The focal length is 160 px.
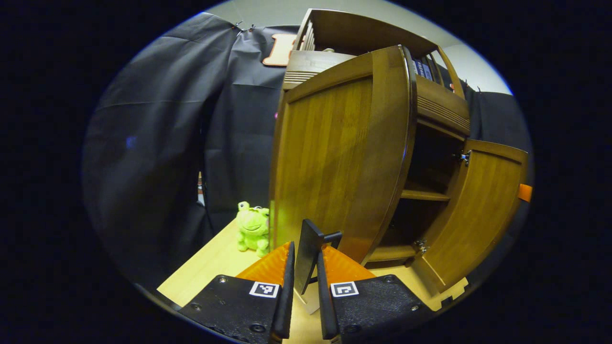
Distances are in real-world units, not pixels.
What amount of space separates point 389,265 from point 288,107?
711mm

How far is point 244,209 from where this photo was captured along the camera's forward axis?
0.49 meters

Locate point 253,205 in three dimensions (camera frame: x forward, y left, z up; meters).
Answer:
(0.766, 0.282, -0.194)

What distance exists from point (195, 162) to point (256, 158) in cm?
29.7

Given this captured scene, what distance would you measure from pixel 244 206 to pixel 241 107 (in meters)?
0.51

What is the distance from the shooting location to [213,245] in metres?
0.46

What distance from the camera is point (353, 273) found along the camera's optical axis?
0.08m

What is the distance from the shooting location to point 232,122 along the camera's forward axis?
0.63m

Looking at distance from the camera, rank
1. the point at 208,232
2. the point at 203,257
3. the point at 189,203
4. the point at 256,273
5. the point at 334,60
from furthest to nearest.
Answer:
the point at 208,232
the point at 189,203
the point at 203,257
the point at 334,60
the point at 256,273

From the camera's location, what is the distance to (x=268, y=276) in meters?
0.07

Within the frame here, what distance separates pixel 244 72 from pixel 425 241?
117.6 cm

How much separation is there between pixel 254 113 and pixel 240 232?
1.944 ft

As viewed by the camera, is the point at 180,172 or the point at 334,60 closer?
the point at 334,60

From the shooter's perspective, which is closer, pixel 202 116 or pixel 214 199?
pixel 202 116

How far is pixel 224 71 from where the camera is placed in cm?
51.2

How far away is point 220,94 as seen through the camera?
21.59 inches

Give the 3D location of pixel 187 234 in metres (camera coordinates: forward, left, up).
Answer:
(0.546, 0.603, -0.354)

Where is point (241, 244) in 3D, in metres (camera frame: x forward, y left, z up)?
(0.489, 0.247, -0.307)

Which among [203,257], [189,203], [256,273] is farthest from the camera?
[189,203]

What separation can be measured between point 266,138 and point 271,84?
1.049ft

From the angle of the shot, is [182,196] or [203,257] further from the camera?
[182,196]

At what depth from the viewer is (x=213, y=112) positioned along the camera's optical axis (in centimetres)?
55.2

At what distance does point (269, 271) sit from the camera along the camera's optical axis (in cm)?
7.8
